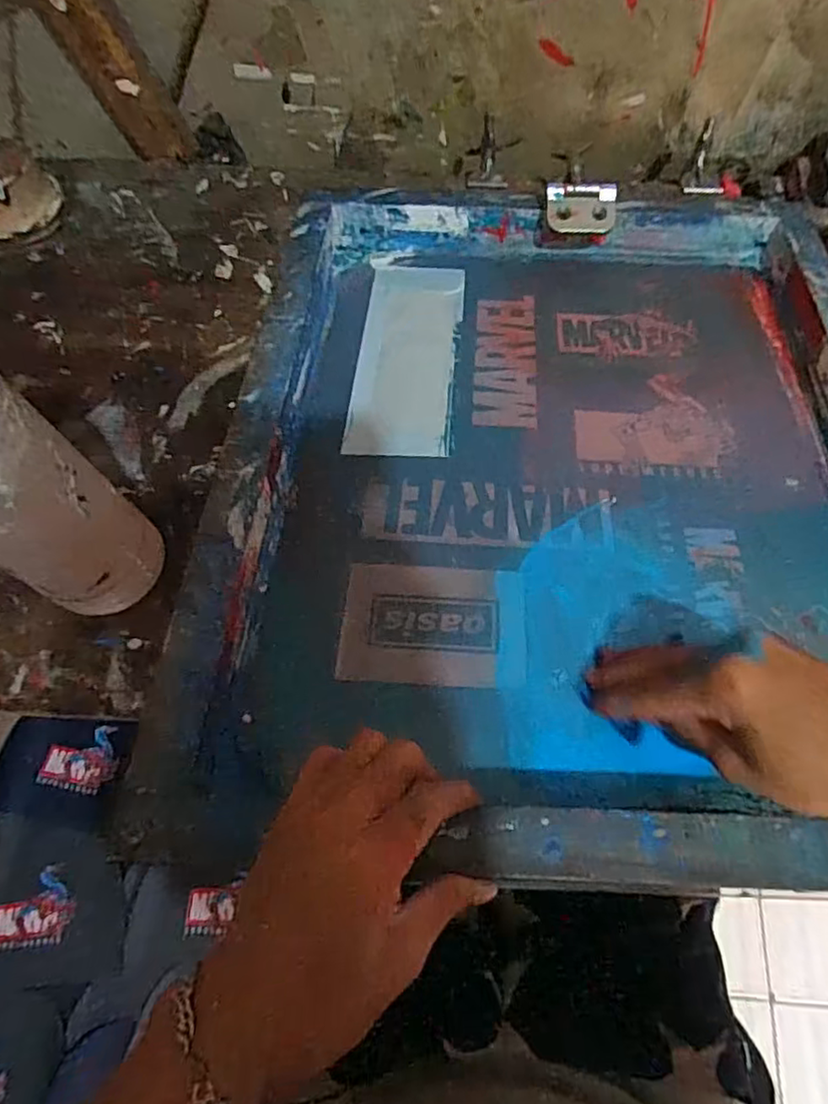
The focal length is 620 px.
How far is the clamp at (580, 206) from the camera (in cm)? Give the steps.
Edge pixels: (544, 209), (617, 209)
True size ~ 6.3 cm
Size in pixels = 617 - 544 = 73 px
Distance from the camera = focal length * true size / size in pixels = 620 * 6.3 / 73 = 53.5 cm
